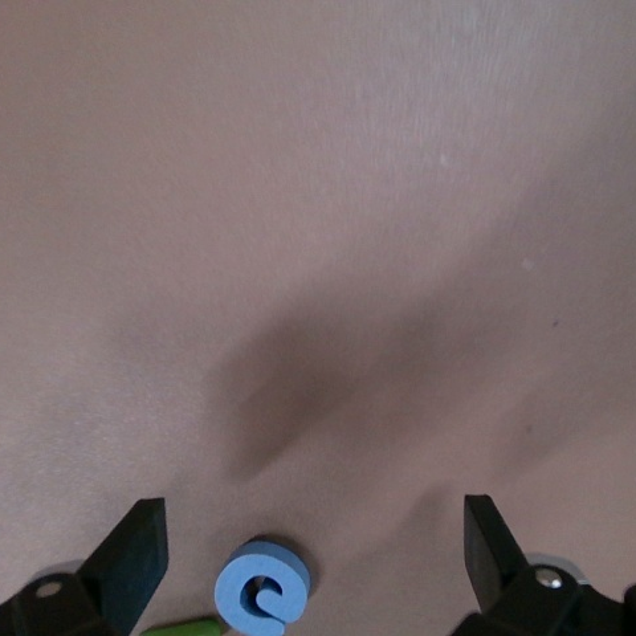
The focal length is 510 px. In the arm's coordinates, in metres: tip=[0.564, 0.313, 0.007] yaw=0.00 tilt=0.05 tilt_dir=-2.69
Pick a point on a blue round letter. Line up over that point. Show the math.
Blue round letter: at (264, 587)
Going straight down, the gripper lands at: (319, 486)
Gap right in the image ≈ -0.019 m
Gap up in the image ≈ -0.035 m
Image right, in the arm's axes = (cos(yaw), sin(yaw)) = (cos(0.00), sin(0.00)) = (1.000, 0.000)
Image up, in the arm's axes = (-sin(yaw), cos(yaw)) = (0.000, 1.000)
Move = gap right · image right + gap up · image up = -0.019 · (1.000, 0.000) + (-0.035) · (0.000, 1.000) = (-0.019, -0.035) m
Target = tip + move = (0.564, 0.313) + (-0.019, -0.035) = (0.545, 0.278) m
Distance to move = √((-0.019)² + (-0.035)²) = 0.040 m
Lined up to begin with (within 0.02 m)? 0.040 ≥ 0.02, so no
